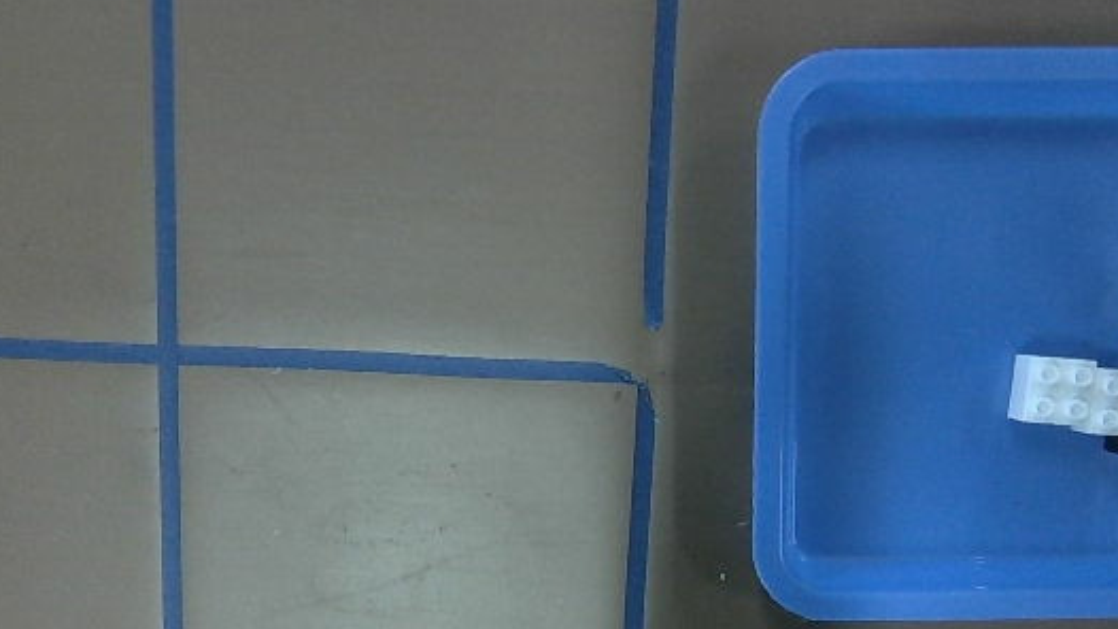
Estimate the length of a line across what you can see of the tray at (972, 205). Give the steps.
Real size ≈ 26.5 cm
Edge pixels: (1015, 49), (1015, 617)
Size in pixels = 617 - 49 = 568 px
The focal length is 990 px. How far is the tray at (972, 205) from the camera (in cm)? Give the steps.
Depth = focal length * real size / size in pixels = 990 * 26.5 / 568 = 46.2 cm
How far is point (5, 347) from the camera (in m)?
0.494
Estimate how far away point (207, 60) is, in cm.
47.3
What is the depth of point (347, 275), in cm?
48.9
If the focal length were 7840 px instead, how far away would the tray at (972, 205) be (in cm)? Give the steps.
Depth = focal length * real size / size in pixels = 7840 * 26.5 / 568 = 365.8 cm
